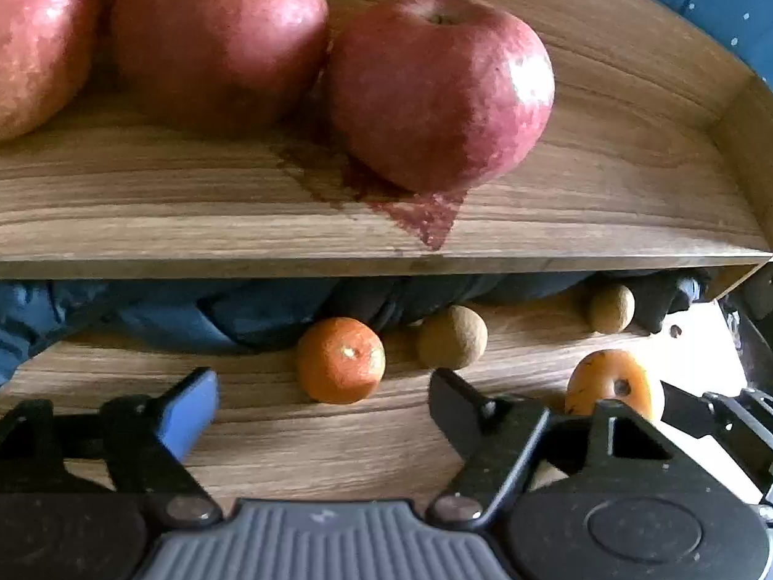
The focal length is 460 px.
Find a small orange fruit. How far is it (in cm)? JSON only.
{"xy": [338, 355], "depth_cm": 15.7}
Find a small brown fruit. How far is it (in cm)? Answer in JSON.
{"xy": [451, 339], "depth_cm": 17.4}
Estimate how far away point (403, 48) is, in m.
0.106
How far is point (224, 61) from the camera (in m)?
0.106
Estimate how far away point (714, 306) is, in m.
0.247
